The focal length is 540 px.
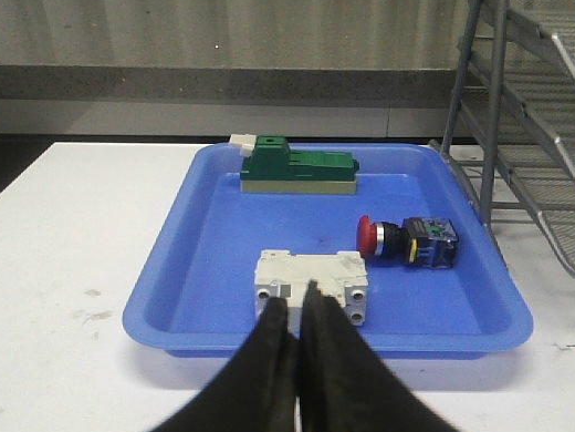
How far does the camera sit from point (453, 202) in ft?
1.567

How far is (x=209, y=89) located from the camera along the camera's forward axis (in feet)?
2.123

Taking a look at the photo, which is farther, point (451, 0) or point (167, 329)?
point (451, 0)

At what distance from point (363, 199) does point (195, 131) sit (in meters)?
0.252

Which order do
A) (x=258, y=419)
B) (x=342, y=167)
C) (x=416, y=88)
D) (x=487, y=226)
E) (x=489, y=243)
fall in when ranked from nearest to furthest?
1. (x=258, y=419)
2. (x=489, y=243)
3. (x=487, y=226)
4. (x=342, y=167)
5. (x=416, y=88)

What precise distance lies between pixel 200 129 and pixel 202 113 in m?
0.021

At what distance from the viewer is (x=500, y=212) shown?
517 mm

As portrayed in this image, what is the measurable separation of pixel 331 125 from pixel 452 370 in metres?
0.391

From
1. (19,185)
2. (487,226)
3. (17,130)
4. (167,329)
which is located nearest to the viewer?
(167,329)

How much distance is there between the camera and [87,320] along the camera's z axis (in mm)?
385

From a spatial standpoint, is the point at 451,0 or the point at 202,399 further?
the point at 451,0

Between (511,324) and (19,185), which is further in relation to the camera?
(19,185)

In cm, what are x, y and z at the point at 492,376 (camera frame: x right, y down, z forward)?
(12.7, 9.9, 33.6)

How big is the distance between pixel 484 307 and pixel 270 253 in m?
0.154

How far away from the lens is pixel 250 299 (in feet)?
1.312

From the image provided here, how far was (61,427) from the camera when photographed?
0.308m

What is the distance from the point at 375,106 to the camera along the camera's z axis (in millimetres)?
653

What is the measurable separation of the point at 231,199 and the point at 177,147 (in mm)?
162

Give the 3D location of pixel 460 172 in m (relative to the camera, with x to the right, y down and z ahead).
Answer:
(0.176, -0.044, 0.547)

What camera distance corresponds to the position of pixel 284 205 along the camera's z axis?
528mm

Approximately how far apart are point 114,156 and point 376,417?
2.019 feet

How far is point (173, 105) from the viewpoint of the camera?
661 millimetres

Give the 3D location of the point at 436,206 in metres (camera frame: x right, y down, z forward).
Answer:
(0.139, -0.009, 0.504)
